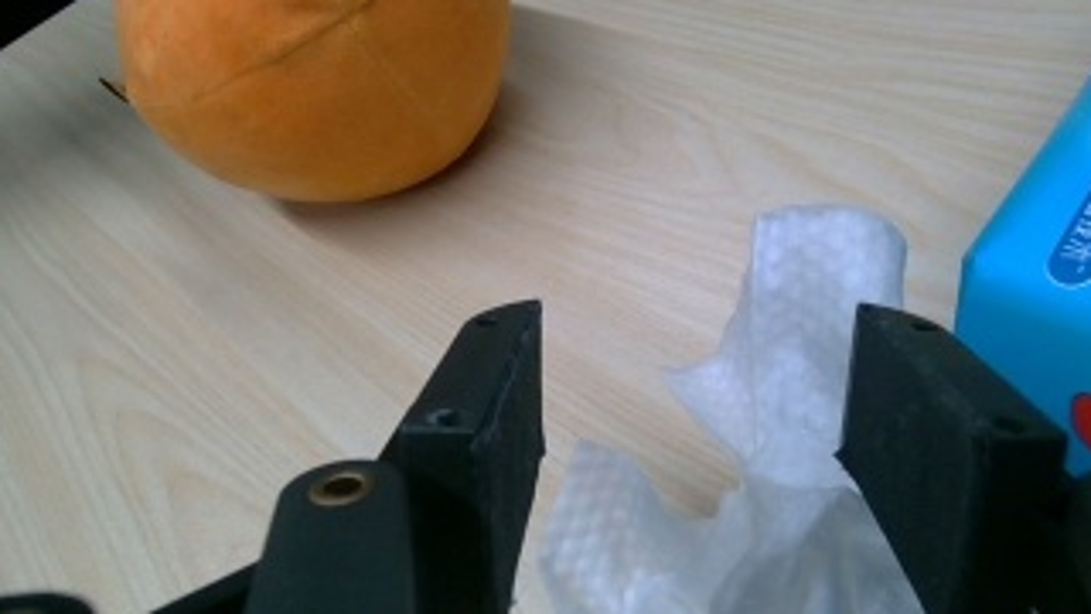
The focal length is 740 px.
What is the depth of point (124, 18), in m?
0.211
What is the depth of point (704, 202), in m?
0.221
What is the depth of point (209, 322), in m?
0.252
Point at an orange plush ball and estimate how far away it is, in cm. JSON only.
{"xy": [315, 5], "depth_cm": 19.4}
